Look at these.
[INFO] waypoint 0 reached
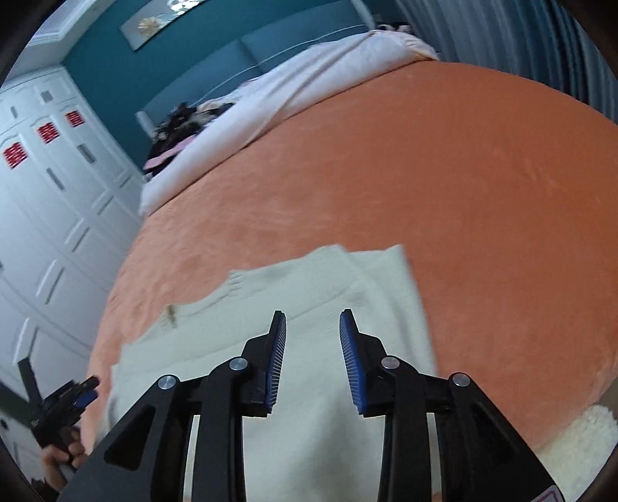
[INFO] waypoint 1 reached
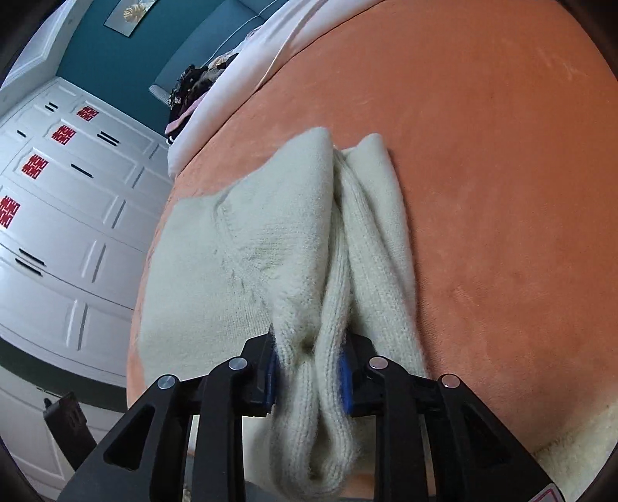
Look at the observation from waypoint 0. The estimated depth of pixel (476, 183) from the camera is 0.235 m.
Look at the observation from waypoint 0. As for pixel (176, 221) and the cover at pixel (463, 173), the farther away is pixel (176, 221).
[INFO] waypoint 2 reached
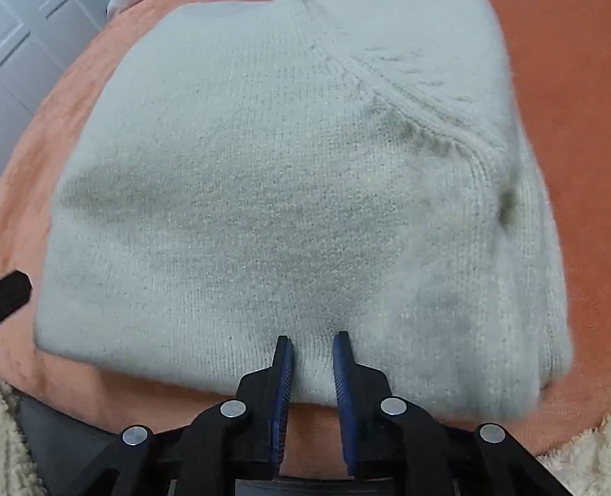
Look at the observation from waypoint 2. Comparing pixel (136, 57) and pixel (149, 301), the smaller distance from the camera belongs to pixel (149, 301).
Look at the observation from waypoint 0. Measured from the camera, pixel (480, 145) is 0.273 m away.
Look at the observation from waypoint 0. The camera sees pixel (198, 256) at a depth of 0.428 m.
